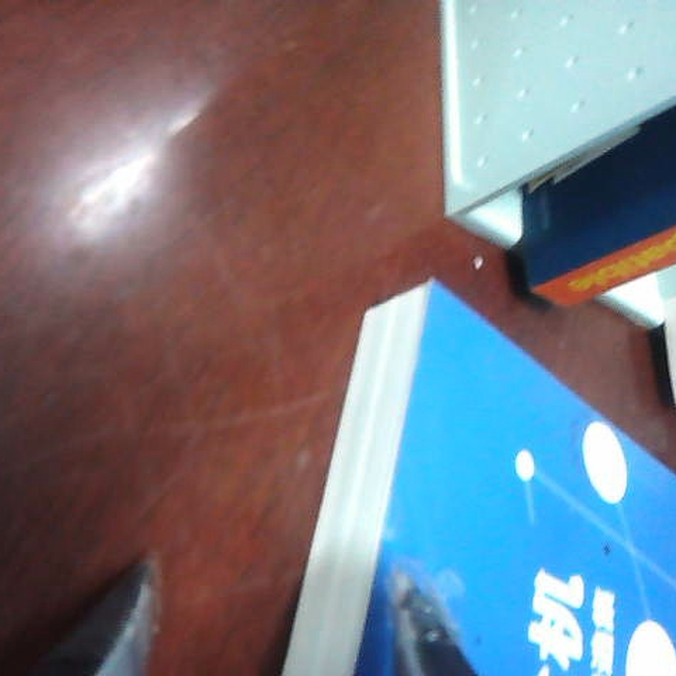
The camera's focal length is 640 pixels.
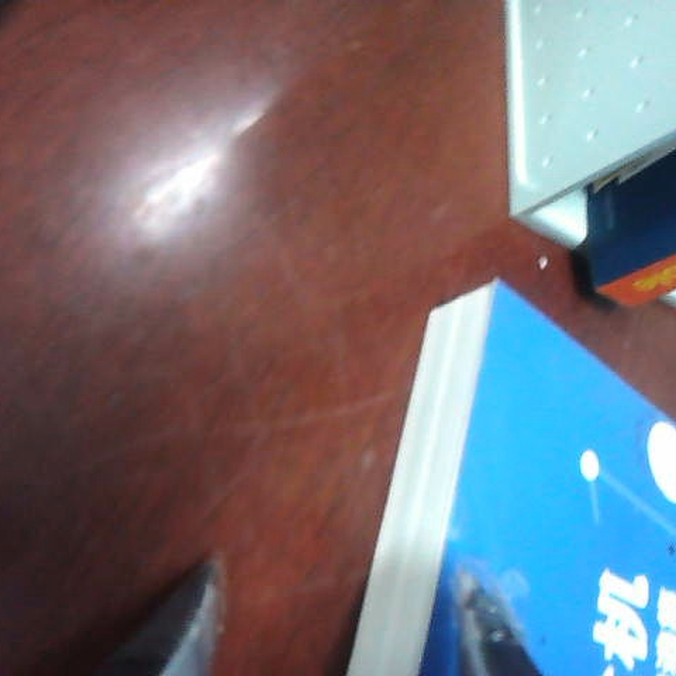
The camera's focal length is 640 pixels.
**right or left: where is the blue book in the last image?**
right

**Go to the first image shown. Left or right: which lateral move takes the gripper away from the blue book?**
left

